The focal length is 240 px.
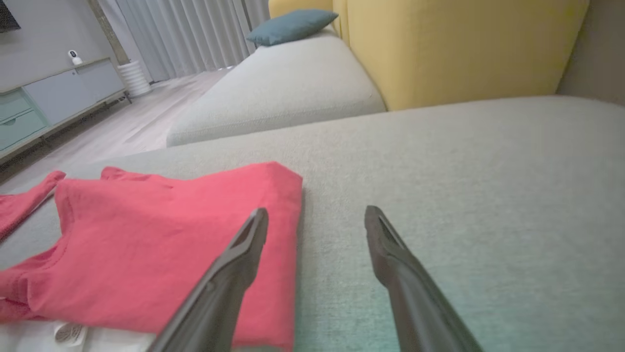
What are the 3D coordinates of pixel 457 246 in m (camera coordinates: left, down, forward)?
(-0.095, 0.033, 0.157)

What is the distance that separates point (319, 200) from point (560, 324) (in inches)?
6.53

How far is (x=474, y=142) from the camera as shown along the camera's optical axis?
0.25 meters

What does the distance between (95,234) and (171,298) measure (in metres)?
0.09

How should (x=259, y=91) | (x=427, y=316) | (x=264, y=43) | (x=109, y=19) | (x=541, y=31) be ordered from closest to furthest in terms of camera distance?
1. (x=427, y=316)
2. (x=541, y=31)
3. (x=259, y=91)
4. (x=264, y=43)
5. (x=109, y=19)

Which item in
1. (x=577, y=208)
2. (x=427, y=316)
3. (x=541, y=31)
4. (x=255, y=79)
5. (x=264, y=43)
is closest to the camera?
(x=427, y=316)

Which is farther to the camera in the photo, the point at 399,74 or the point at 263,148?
the point at 399,74

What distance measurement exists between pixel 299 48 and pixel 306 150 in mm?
1056

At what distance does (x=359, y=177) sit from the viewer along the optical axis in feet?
0.74

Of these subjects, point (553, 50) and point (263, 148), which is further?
point (553, 50)

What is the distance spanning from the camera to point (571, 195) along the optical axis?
0.17 metres

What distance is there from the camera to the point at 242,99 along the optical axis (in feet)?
1.98

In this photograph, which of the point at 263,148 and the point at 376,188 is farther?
the point at 263,148

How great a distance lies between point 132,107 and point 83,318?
3049mm

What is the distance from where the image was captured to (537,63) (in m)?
0.41

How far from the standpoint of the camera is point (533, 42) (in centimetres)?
38.6

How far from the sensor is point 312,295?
0.15m

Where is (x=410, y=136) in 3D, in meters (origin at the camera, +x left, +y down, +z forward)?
(-0.113, -0.068, 0.277)

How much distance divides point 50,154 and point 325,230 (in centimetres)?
260.0

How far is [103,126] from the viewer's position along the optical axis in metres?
2.09

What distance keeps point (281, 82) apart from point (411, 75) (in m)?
0.33

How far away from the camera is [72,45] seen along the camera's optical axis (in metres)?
2.30

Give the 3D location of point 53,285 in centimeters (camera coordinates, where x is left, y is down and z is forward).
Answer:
(16.5, 5.7, 14.5)
